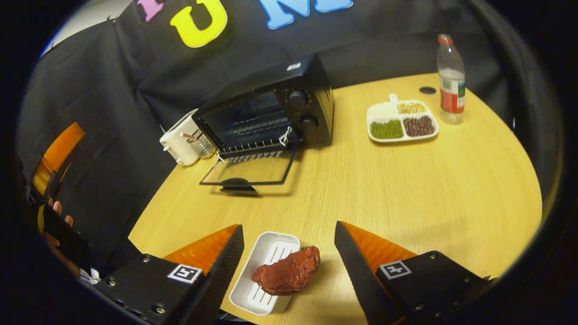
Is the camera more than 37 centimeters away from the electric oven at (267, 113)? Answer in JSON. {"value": true}
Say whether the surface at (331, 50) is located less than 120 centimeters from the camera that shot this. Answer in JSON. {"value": true}
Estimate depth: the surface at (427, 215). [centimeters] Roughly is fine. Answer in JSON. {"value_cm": 19}
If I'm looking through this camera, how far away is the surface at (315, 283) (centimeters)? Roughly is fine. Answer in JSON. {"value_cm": 19}
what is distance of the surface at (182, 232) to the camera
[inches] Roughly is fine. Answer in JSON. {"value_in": 15}
